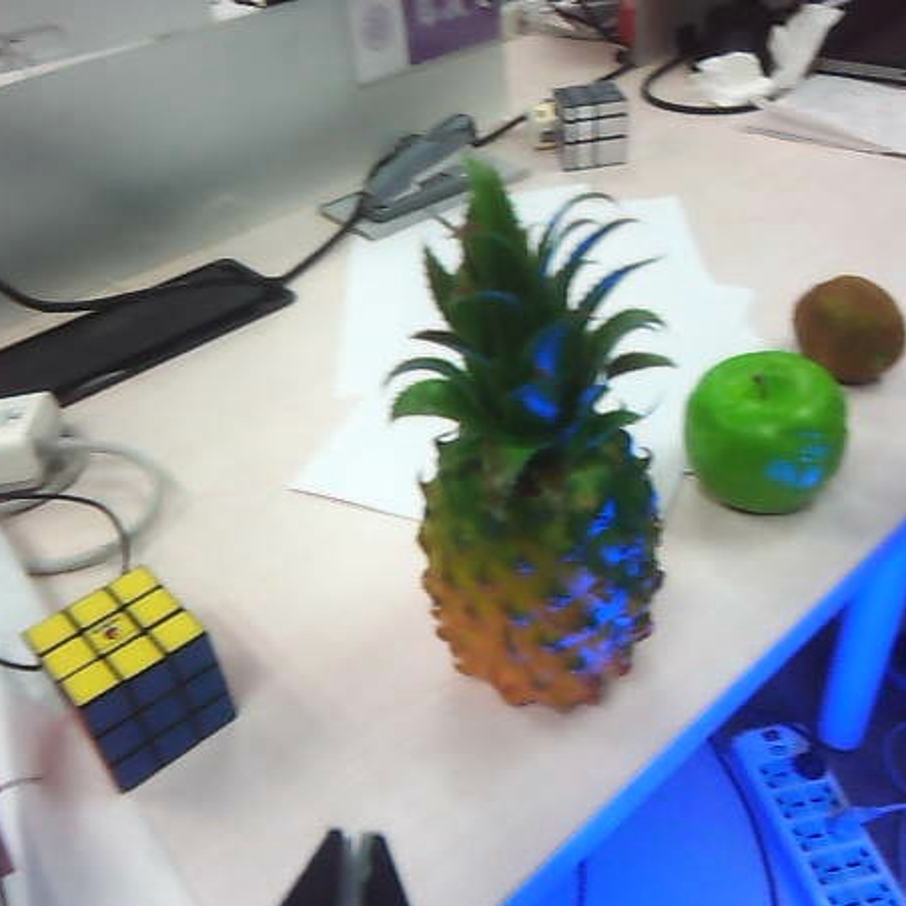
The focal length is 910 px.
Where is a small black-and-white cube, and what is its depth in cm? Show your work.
Position in the image: (592, 125)
Edge pixels: (586, 85), (596, 167)
Span in pixels = √((596 − 586)² + (167 − 85)²) = 83 px
Actual span ≈ 7.3 cm
Distance from the camera = focal length × actual span ÷ span in pixels = 910 × 7.3 ÷ 83 = 80.0 cm
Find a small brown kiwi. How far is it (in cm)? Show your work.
Position in the image: (848, 331)
Edge pixels: (810, 288), (891, 369)
Span in pixels = √((891 − 810)² + (369 − 288)²) = 115 px
Actual span ≈ 6.7 cm
Distance from the camera = focal length × actual span ÷ span in pixels = 910 × 6.7 ÷ 115 = 53.0 cm
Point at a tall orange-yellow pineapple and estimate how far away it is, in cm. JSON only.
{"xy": [542, 538], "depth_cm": 33.0}
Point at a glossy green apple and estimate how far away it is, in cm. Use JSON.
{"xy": [766, 429], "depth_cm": 43.6}
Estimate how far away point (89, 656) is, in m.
0.369
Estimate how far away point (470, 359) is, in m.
0.303
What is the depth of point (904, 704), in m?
1.153
